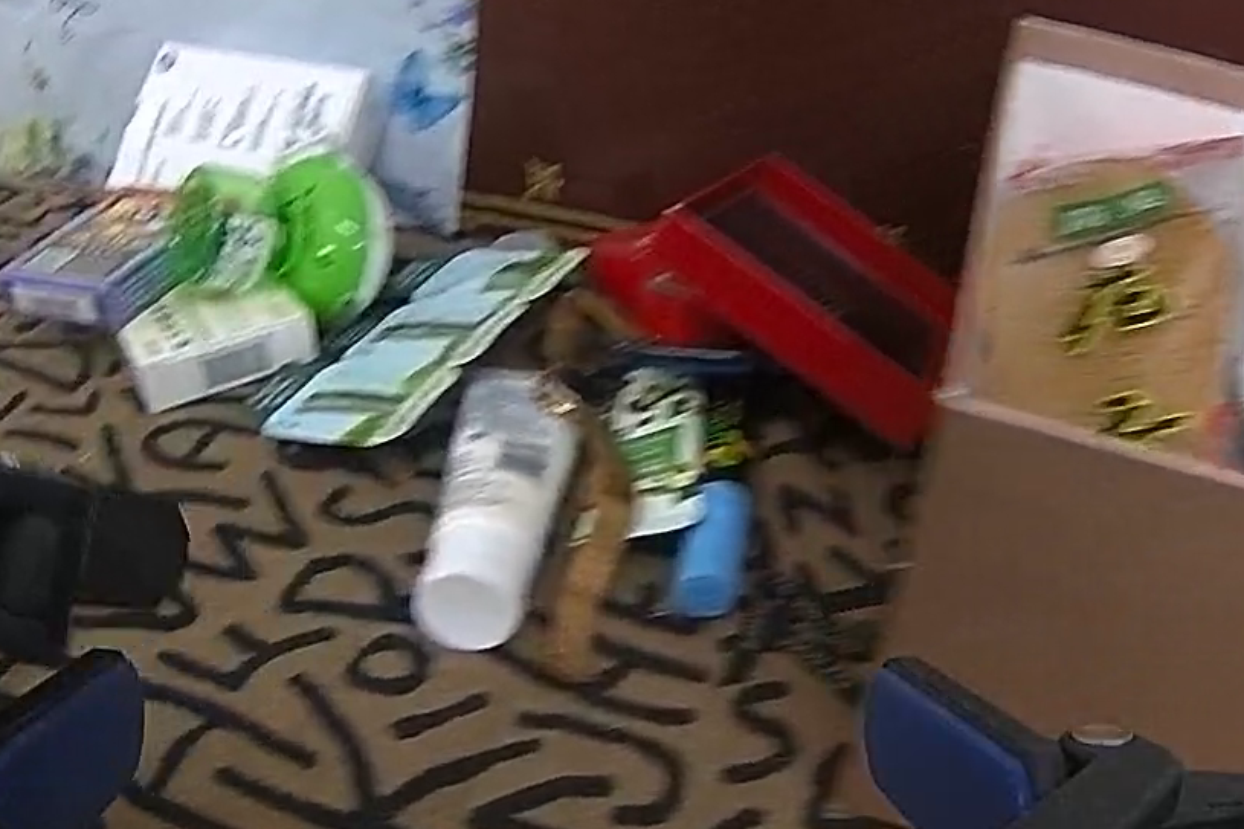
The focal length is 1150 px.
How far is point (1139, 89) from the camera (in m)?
0.347
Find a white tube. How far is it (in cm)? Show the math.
Position in the image: (512, 451)
Opposite edges: (442, 499), (550, 526)
Size in the image = √((550 - 442)² + (526 - 499)²) = 111 px
True size ≈ 3.2 cm
Depth = focal length × true size / size in the image = 1150 × 3.2 / 111 = 33.2 cm
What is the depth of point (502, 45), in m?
0.430
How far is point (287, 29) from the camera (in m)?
0.482
